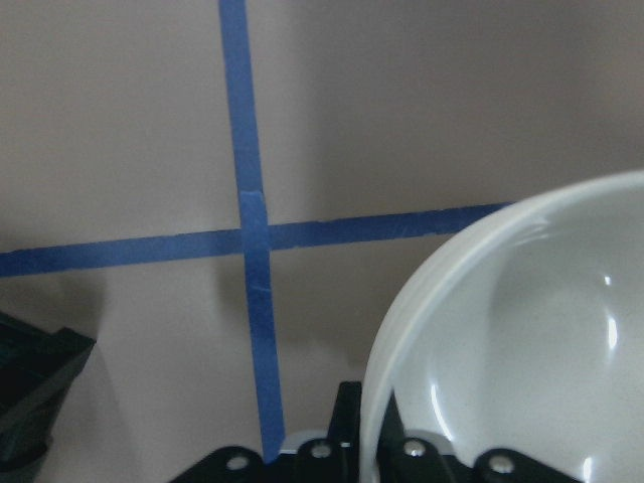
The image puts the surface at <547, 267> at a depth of 17.3 centimetres.
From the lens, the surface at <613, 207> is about 15.3 centimetres away.
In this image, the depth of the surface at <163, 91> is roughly 17.1 centimetres.
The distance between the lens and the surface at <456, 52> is 17.3 centimetres.
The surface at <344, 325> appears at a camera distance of 18.5 centimetres.
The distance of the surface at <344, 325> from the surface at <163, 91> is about 11.2 centimetres.
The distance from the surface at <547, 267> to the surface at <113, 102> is 17.1 centimetres.
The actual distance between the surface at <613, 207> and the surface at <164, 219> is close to 15.7 centimetres.
